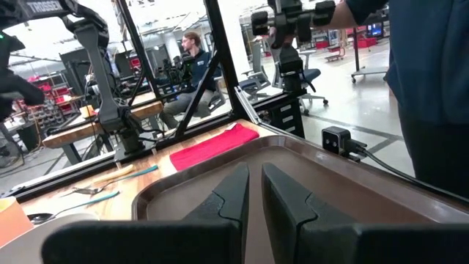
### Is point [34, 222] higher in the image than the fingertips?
No

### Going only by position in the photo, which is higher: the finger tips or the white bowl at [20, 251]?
The finger tips

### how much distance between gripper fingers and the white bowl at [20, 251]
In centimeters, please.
43.2 centimeters

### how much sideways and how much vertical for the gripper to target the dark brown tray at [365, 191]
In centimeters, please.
Right 17.7 centimeters, then down 14.0 centimeters

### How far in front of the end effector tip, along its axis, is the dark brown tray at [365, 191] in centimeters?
19.7 centimeters

